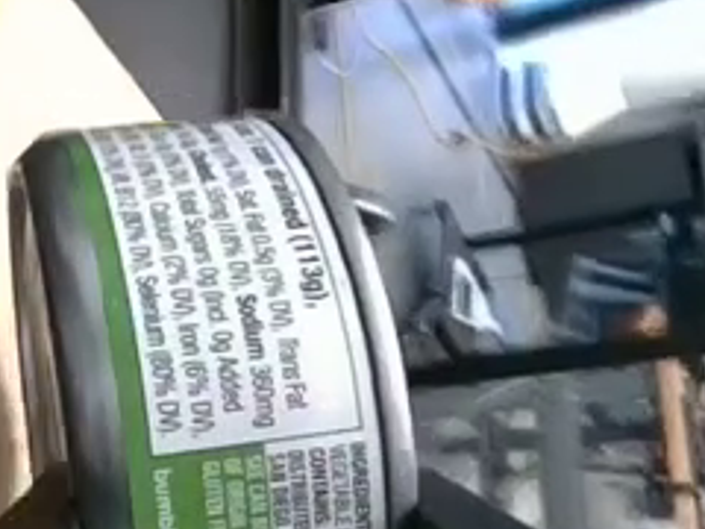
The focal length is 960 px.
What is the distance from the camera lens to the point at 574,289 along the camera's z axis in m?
3.83

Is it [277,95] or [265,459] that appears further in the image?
[277,95]

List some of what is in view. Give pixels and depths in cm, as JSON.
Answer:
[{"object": "green-labelled can", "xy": [224, 436], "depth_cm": 8.7}, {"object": "labelled round wall", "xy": [239, 289], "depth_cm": 9.4}]

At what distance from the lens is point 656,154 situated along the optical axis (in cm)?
370.6

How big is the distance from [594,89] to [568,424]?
1697 mm

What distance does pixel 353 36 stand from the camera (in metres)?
3.22

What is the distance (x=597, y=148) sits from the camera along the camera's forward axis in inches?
153.31

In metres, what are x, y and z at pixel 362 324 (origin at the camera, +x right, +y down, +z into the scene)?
(0.001, 0.006, 0.096)

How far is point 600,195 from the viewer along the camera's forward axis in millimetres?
3807

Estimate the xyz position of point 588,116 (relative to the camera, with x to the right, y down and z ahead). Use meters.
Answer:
(0.932, -0.594, 4.221)

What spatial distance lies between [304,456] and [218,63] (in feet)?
1.01

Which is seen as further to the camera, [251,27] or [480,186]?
[480,186]

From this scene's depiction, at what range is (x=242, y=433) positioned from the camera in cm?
8.8

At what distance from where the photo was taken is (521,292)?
3917 mm

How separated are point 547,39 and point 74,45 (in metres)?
4.28

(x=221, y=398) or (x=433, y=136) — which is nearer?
(x=221, y=398)

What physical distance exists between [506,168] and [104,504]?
4456 millimetres

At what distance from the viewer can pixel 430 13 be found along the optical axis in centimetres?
402.9
